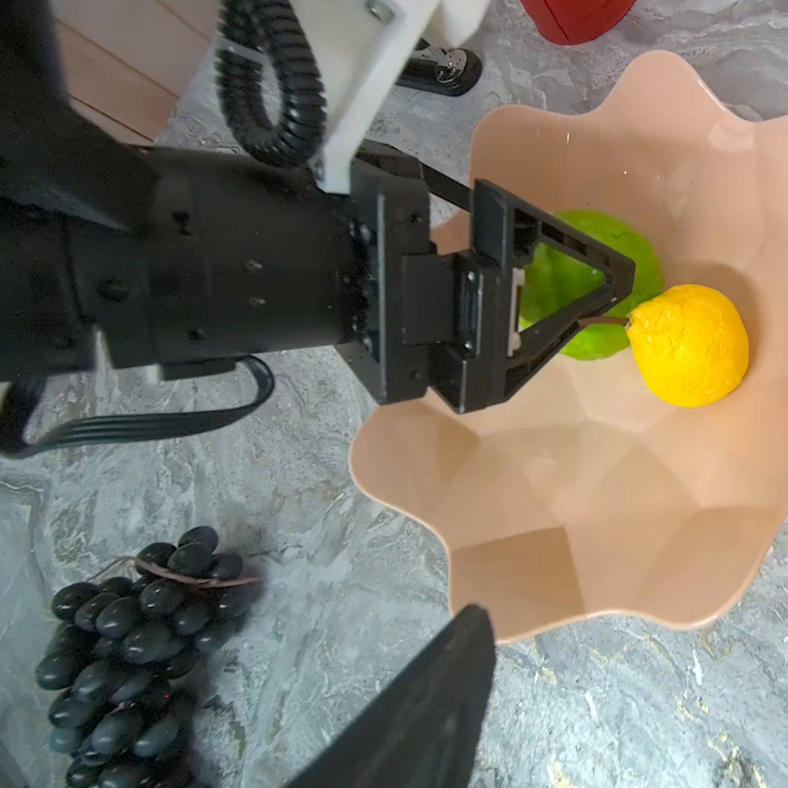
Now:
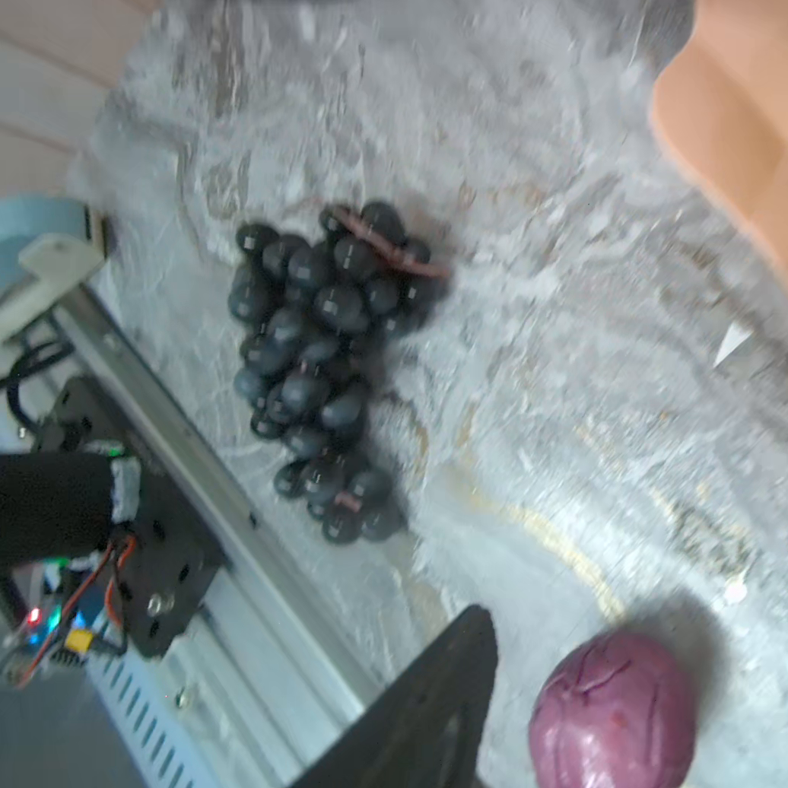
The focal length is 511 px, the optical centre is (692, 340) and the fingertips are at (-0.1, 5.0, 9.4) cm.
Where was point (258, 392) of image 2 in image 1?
[73, 743]
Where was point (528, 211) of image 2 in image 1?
[325, 506]
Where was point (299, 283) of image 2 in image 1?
[108, 634]
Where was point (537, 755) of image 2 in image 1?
out of view
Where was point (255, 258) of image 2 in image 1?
[69, 620]
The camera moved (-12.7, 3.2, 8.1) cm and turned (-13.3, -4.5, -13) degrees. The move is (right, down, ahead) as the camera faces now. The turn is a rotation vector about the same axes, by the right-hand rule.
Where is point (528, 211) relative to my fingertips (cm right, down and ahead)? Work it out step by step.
Match in image 1: (325, 506)
Lens distortion: small
Without the rotation = (325, 506) rotated by (13.3, 4.5, 13) degrees = (379, 303)
Disparity in x = 379 − 528 = -149 px
Pixels from centre = 379 − 692 = -313 px
Depth = (focal length × move right − pixels from centre × move ahead) / disparity = (511 × (-12.7) − (-313) × 8.1) / (-149) = (-6489.7 − (-2535.3)) / (-149) = -3954.4 / (-149) = 26.5 cm
Right of the camera ≈ -8.5 cm
Down from the camera ≈ -6.2 cm
Offset = (right, down, depth) − fingertips = (-8.5, -6.2, 26.5) − (-0.1, 5.0, 9.4) = (-8.4, -11.2, 17.1) cm
Between the fingers? no
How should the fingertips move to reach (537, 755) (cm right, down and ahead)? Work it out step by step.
Match in image 1: out of view, so can't triangulate
Estimated depth ≈ 16.9 cm
Right of the camera ≈ -5.1 cm
Down from the camera ≈ 12.9 cm
Offset = (right, down, depth) − fingertips = (-5.1, 12.9, 16.9) − (-0.1, 5.0, 9.4) = (-5.0, 7.9, 7.5) cm
Between the fingers? no
